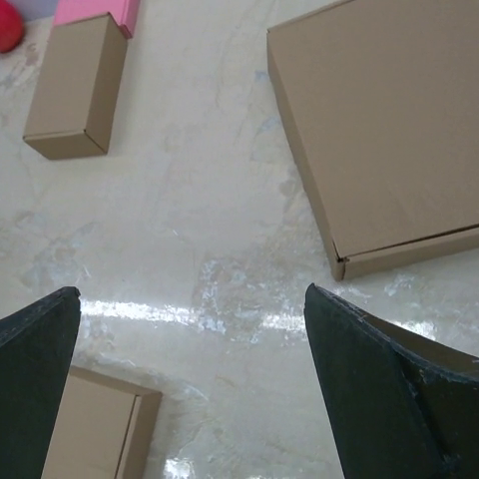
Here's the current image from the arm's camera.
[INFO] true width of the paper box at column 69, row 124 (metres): 0.103
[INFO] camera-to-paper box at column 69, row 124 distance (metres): 0.464
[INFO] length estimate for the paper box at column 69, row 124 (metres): 0.187
